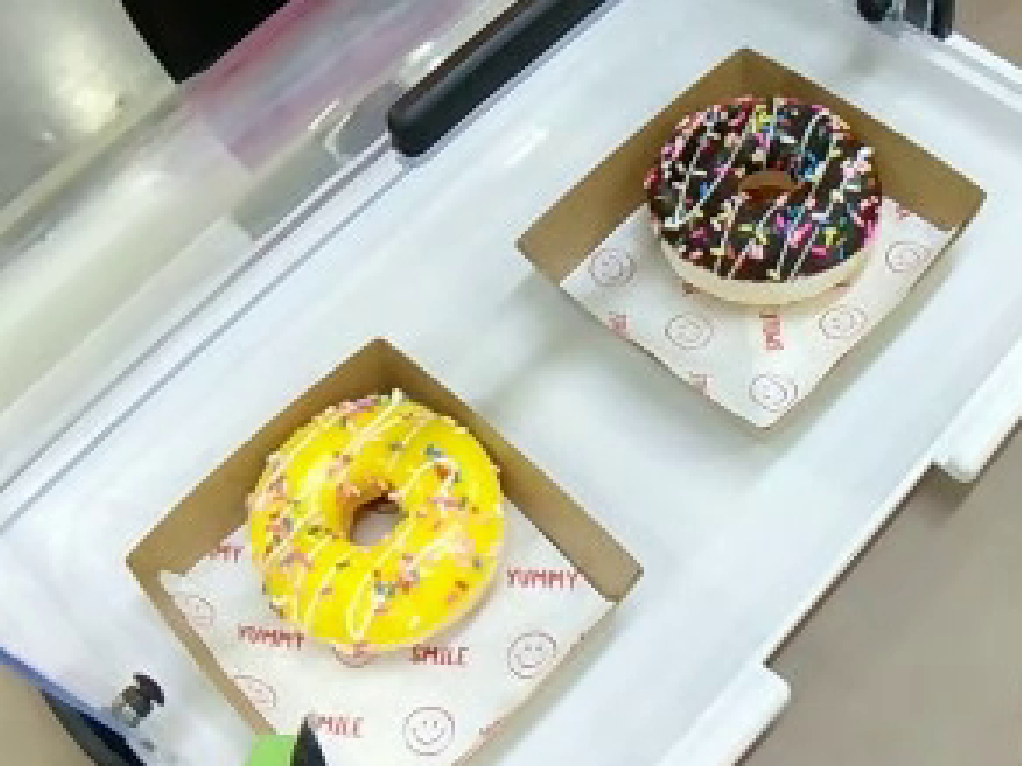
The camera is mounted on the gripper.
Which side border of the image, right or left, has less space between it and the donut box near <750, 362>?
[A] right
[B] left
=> [A]
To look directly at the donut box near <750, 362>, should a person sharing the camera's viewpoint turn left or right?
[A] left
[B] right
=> [B]
